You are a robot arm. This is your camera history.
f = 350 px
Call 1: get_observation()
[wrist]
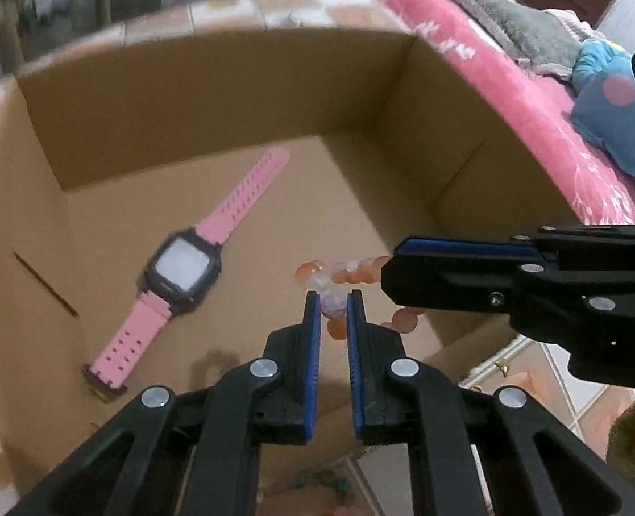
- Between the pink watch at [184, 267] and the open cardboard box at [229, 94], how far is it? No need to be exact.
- about 5 inches
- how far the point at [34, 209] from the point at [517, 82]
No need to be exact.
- about 23 inches
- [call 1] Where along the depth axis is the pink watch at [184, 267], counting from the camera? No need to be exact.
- about 8 inches
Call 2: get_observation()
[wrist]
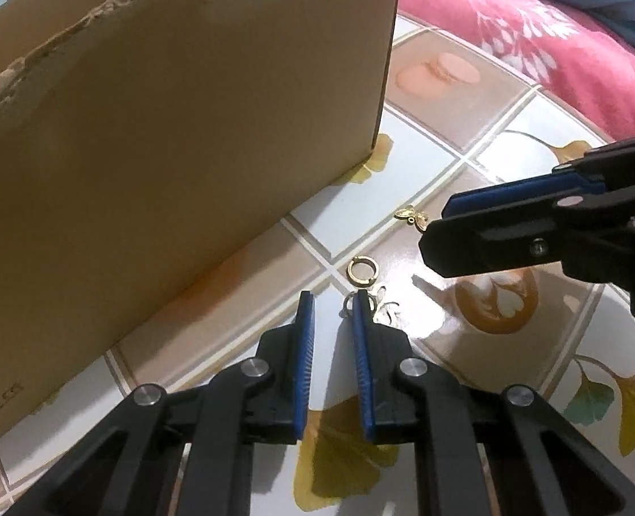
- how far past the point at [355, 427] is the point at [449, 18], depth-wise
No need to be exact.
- about 6 inches
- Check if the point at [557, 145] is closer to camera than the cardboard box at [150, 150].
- no
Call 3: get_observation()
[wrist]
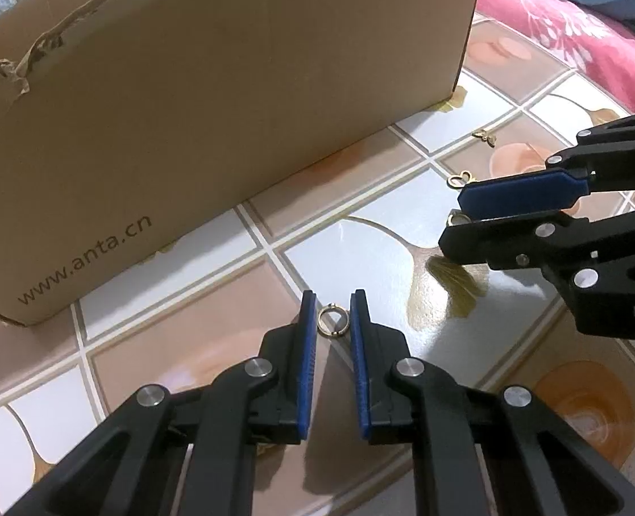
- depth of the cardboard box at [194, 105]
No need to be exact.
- about 4 inches
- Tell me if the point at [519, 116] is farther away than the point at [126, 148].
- yes
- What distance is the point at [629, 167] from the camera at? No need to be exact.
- about 4 inches
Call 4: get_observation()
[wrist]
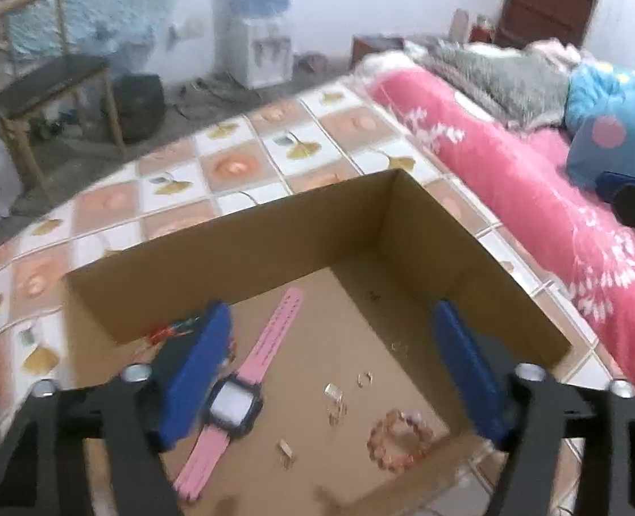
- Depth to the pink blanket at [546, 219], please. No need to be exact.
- about 16 inches
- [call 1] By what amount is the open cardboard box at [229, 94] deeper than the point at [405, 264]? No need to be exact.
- about 4 inches
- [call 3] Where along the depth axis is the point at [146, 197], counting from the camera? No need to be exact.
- about 5 inches
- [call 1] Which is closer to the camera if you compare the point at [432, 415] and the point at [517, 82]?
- the point at [432, 415]
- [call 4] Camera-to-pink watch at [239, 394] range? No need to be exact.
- about 10 inches
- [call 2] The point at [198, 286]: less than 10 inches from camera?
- yes
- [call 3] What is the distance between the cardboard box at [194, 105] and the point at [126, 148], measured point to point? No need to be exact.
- about 1 inch
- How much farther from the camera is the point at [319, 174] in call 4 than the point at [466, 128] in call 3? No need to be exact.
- 11 inches
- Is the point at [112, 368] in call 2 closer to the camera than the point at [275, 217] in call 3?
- yes
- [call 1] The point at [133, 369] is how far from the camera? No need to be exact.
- about 7 inches
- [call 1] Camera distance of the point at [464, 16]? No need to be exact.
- about 19 inches
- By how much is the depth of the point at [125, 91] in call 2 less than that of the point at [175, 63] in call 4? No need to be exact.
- 56 inches
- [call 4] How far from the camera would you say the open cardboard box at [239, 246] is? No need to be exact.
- about 11 inches
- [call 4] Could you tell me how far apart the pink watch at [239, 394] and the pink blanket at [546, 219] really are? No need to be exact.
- about 17 inches
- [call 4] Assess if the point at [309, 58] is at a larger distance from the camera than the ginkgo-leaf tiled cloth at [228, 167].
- yes
